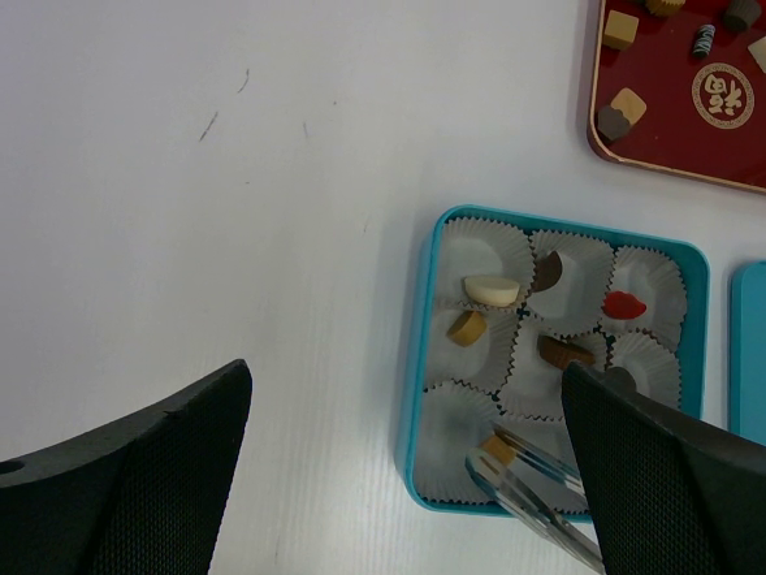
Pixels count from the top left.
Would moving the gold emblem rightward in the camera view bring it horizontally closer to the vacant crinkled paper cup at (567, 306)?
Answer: no
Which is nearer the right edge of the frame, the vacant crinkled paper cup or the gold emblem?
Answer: the gold emblem
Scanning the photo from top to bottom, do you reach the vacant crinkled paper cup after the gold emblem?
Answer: yes
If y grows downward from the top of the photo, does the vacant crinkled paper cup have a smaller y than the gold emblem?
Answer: no
